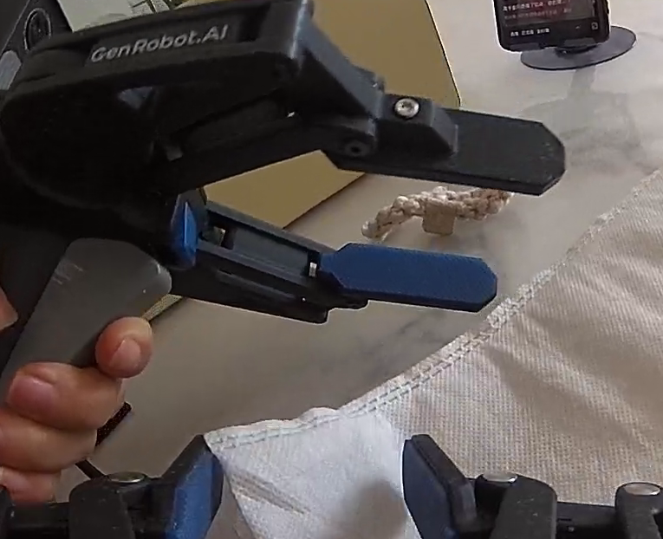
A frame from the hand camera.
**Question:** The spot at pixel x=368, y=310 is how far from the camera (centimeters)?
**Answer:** 27 cm.

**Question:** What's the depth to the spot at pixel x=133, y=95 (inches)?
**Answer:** 5 in.

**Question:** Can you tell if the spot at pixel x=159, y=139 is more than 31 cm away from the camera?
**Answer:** No.

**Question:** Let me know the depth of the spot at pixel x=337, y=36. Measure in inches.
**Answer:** 13 in.

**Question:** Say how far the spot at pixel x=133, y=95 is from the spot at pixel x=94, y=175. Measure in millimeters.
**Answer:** 35 mm.

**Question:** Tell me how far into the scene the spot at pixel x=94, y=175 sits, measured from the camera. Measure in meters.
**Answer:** 0.16 m.

